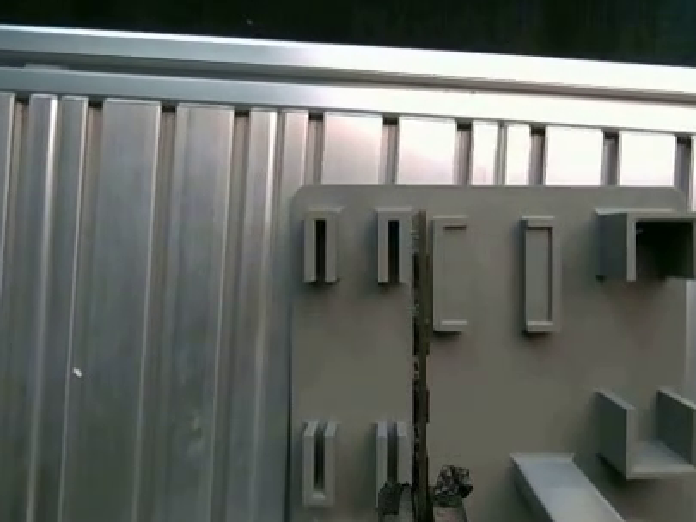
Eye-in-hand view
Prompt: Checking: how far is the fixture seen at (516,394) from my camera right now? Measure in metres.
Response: 0.356 m

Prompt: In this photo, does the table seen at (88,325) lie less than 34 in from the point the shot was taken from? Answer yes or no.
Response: yes

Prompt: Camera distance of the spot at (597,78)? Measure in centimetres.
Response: 35.4 cm

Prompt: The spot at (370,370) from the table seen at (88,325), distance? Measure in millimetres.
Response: 152 mm

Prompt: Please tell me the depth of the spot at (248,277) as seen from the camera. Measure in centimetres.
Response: 36.5 cm

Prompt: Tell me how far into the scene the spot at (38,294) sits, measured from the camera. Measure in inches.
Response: 14.5 in

